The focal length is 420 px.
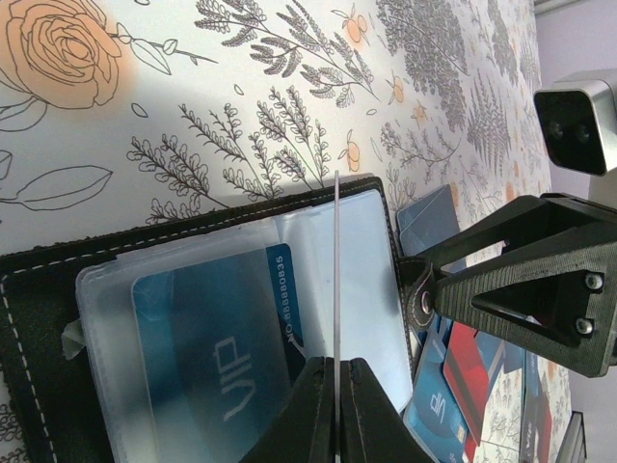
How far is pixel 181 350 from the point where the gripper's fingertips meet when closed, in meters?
0.038

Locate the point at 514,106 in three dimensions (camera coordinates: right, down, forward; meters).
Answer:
(0.241, -0.146, 0.473)

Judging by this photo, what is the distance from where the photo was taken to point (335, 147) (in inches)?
6.98

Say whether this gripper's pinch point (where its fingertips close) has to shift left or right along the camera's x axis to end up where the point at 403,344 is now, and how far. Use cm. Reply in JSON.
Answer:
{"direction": "right", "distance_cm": 3.6}

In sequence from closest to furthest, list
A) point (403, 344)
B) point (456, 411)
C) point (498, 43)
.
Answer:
point (403, 344)
point (456, 411)
point (498, 43)

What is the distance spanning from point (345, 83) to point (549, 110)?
0.102 m

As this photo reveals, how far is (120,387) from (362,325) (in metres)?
0.093

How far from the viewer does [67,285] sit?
9.0 cm

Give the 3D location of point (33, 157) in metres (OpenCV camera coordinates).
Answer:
(-0.057, -0.015, 0.089)

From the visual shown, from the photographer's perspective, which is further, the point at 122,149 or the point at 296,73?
the point at 296,73

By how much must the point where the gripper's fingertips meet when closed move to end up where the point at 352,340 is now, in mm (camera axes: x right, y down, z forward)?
(10, 7, 61)

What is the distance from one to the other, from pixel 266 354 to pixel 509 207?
159mm

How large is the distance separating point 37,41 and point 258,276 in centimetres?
7.6

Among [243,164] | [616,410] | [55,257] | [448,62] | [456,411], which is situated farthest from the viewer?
[616,410]

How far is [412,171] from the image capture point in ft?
0.776

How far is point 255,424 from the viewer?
118 millimetres

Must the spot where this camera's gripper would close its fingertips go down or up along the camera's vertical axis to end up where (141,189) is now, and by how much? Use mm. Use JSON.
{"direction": "up", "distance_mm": 45}

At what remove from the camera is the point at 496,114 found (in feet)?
1.339

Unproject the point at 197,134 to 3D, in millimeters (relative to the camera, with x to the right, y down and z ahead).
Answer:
(-32, -28, 122)

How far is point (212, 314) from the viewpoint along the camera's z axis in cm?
11.0

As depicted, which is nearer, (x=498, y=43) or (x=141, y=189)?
(x=141, y=189)

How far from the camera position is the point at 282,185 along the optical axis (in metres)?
0.149

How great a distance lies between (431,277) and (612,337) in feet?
0.259

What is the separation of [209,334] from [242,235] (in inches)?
1.14

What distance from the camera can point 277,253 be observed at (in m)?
0.129

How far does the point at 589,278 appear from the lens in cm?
17.0

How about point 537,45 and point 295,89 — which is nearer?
point 295,89
